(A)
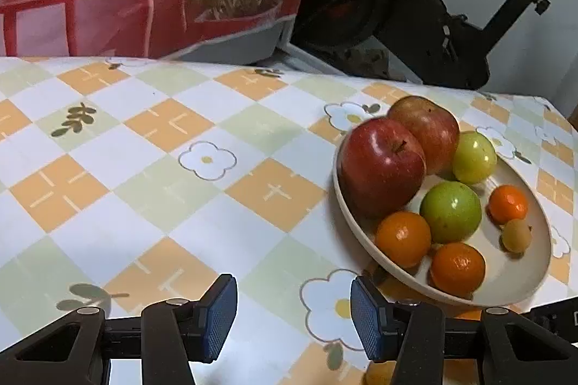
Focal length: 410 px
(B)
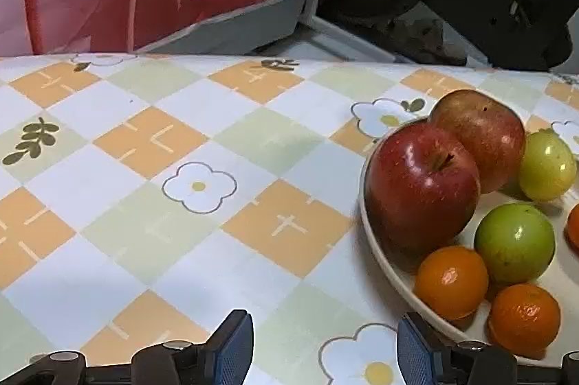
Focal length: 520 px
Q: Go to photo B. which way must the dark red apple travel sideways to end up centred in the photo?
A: Left.
